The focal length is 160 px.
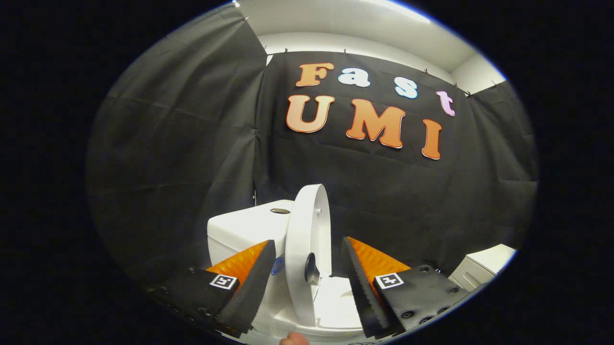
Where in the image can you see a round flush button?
(280,211)

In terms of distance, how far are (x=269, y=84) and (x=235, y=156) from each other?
30.06 inches

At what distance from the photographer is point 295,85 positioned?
1.07m

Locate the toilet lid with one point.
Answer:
(307, 244)

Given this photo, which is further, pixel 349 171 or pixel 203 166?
pixel 349 171

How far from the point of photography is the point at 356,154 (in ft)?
3.24

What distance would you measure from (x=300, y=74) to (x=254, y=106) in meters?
0.52

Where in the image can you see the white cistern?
(242, 227)

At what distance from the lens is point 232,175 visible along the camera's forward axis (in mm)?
975

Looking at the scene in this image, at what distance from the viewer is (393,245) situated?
916 millimetres

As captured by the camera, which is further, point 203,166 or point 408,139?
point 408,139

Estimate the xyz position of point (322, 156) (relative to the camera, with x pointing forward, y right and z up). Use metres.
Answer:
(1.037, 0.067, 0.176)

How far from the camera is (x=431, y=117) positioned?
0.86 meters

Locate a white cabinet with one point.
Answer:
(482, 268)

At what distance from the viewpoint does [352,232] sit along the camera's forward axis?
990mm

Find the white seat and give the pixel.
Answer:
(336, 302)

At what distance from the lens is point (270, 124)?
1115 millimetres

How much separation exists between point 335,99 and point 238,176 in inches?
37.25

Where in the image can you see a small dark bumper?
[311,268]

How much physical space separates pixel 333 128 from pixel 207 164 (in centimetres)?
85.6

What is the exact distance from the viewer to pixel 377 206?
0.96m

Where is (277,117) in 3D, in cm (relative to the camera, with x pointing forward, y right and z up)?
(110.6, -26.3, 55.1)
